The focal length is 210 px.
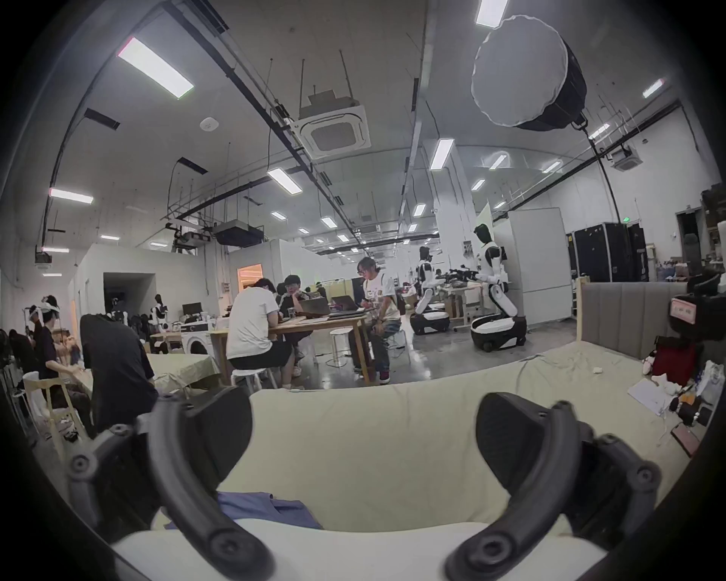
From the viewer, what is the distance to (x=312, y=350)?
118.10 inches

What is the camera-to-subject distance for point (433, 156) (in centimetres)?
370.5

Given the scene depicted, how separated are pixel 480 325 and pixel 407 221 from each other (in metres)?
6.45

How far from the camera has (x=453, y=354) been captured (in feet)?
8.13

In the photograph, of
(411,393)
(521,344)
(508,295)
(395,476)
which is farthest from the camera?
(508,295)

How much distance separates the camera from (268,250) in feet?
22.43

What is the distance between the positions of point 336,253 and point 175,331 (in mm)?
7373

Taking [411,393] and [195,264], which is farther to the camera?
[195,264]

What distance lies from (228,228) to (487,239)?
6466 mm

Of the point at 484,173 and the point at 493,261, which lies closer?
the point at 493,261

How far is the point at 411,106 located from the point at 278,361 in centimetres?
561.2

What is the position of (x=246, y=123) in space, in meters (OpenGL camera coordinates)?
(-2.650, 3.794, -3.429)

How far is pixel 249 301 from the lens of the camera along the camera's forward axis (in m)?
1.71

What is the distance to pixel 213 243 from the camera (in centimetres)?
629.8

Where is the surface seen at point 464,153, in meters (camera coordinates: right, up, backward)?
(3.278, 4.457, -5.546)

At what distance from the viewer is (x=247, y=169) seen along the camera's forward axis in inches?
195.74

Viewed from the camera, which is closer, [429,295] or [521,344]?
[521,344]

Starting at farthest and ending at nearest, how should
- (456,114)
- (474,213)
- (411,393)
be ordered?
(474,213)
(456,114)
(411,393)

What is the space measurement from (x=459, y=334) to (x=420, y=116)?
4.20 m

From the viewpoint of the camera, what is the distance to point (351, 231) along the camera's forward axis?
27.341 feet

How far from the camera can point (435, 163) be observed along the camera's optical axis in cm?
394.7

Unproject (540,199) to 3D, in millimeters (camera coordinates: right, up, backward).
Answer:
(6664, 3462, -5811)

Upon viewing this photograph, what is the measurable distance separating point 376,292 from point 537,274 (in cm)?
241.7
